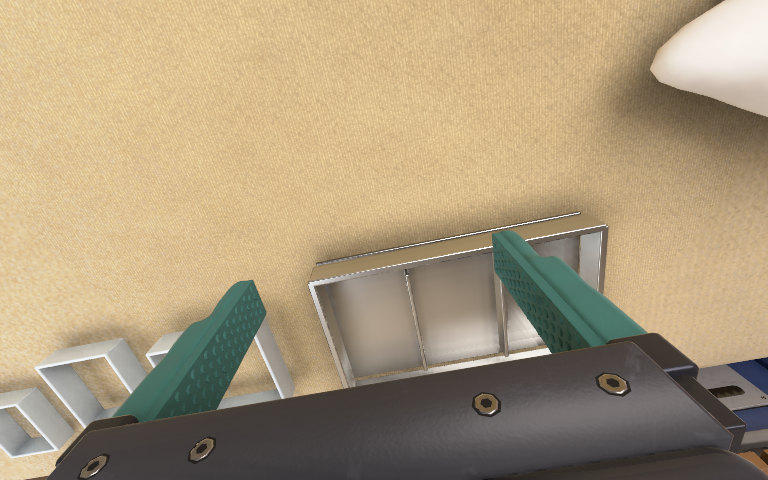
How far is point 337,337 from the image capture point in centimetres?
37.9

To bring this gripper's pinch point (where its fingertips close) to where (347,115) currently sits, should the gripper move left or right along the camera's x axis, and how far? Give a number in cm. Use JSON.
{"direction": "left", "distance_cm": 3.0}

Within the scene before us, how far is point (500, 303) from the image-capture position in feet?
1.202

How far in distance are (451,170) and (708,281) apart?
355 millimetres

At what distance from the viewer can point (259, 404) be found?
0.211 feet

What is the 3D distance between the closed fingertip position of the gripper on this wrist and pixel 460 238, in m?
0.216

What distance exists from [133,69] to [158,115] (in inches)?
1.59

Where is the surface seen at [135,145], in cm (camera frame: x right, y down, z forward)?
(-24.4, -9.3, 31.7)

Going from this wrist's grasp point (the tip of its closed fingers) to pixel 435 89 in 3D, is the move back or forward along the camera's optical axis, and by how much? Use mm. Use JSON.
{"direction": "forward", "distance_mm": 152}

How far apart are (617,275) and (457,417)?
0.430 meters

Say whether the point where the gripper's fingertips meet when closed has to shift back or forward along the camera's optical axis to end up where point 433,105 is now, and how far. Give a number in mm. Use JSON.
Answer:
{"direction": "forward", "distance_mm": 158}

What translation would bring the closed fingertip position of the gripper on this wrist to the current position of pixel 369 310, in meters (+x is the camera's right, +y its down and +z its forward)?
(-0.013, 0.070, 0.245)

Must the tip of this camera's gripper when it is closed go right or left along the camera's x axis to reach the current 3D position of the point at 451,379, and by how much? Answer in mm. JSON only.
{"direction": "right", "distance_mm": 17}

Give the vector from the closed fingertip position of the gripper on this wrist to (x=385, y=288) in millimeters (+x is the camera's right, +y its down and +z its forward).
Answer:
(6, 41, 233)

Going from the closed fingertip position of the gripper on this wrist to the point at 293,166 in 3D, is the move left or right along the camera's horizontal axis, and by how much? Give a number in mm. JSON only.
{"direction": "left", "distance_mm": 87}

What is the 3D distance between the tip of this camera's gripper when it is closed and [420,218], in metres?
0.211

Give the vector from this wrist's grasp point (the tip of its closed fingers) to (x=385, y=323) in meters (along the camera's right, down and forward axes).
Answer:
(0.007, 0.088, 0.253)

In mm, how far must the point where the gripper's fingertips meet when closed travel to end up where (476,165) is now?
227

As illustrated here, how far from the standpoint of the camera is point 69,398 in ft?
1.320

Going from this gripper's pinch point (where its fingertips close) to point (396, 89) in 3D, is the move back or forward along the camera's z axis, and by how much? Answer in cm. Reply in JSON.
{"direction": "forward", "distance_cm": 15.1}
